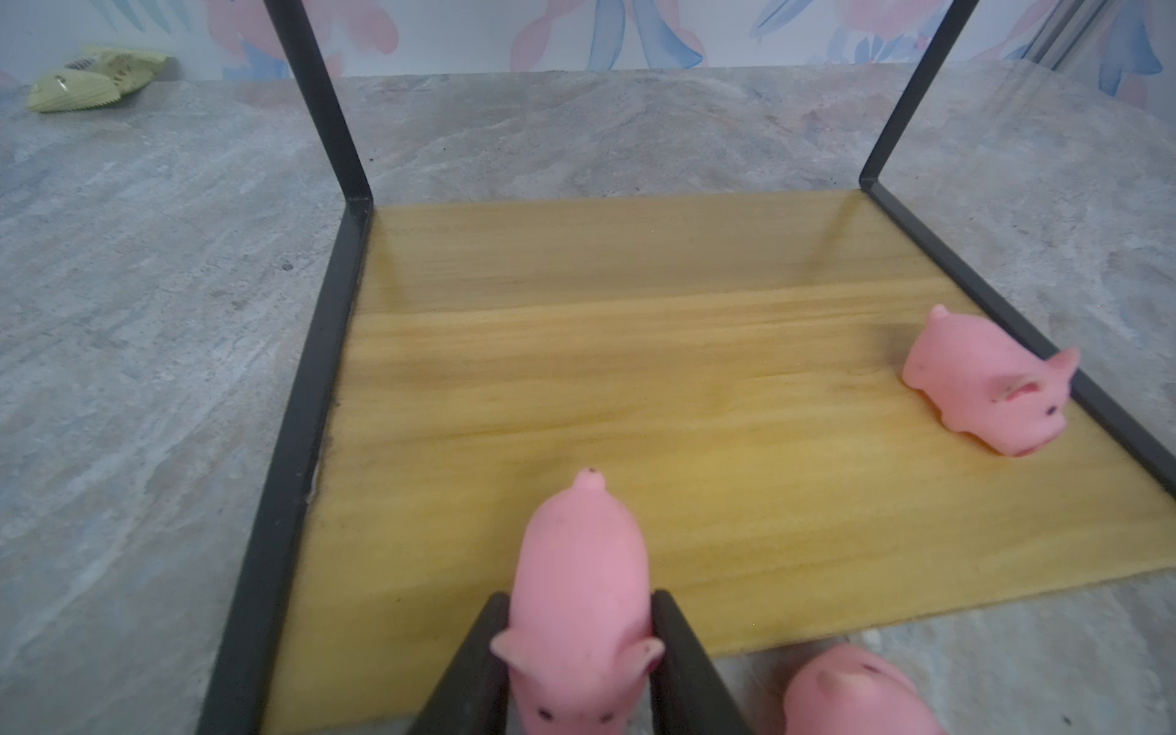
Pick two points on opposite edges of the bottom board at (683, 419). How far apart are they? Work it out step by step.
True size ≈ 19.3 cm
Endpoints: (643, 198), (726, 655)
Apparent size = √((726 - 643)² + (655 - 198)²) = 464 px
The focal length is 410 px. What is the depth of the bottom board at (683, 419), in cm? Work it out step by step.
Distance = focal length × true size / apparent size = 410 × 19.3 / 464 = 17.1 cm
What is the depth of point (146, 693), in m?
0.101
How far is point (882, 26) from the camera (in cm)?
42.8
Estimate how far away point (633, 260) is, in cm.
19.3
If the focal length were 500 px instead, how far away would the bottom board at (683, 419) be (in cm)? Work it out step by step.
Distance = focal length × true size / apparent size = 500 × 19.3 / 464 = 20.8 cm
